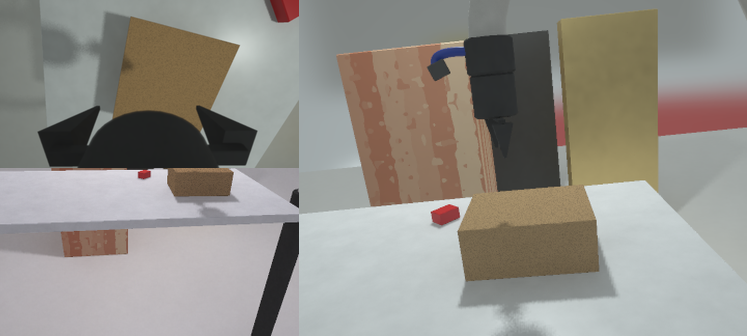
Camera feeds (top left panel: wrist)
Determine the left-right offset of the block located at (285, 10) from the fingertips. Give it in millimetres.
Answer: My estimate is 235 millimetres right.
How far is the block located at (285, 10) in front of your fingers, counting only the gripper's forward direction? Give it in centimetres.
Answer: Roughly 15.8 centimetres ahead of the tips.
